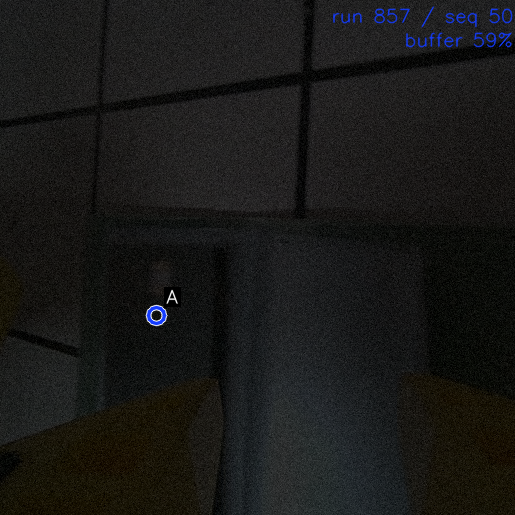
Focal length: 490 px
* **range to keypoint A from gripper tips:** 3.3 inches
